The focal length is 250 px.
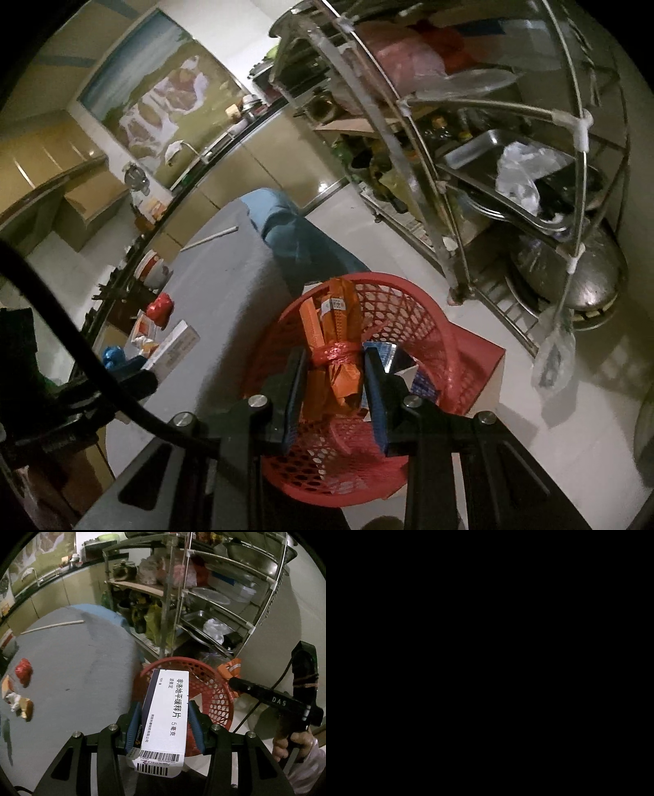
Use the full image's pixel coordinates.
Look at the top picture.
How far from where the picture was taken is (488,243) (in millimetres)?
647

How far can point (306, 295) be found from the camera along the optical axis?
12.07 inches

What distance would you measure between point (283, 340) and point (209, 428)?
250 mm

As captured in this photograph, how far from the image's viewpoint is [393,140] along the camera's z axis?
419 mm

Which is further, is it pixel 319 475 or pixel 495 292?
pixel 495 292

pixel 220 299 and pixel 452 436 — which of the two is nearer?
pixel 452 436

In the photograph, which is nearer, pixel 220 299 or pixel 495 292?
pixel 220 299

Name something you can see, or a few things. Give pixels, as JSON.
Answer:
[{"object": "steel wire rack", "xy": [580, 132]}, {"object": "red plastic mesh basket", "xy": [404, 313]}]

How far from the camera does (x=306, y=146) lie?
58.11 inches

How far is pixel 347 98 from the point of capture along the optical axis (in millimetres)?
530

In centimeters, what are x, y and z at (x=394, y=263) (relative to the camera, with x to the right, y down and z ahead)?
(27.0, -9.9, 102.2)

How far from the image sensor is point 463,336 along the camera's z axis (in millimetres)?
293

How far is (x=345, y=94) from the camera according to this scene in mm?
514

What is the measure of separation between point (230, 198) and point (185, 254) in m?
0.97

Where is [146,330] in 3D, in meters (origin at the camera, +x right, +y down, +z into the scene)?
(-0.430, 0.101, 0.469)

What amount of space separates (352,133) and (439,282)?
1.900 feet

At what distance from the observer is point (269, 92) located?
1.29 meters

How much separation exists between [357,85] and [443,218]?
38.5cm
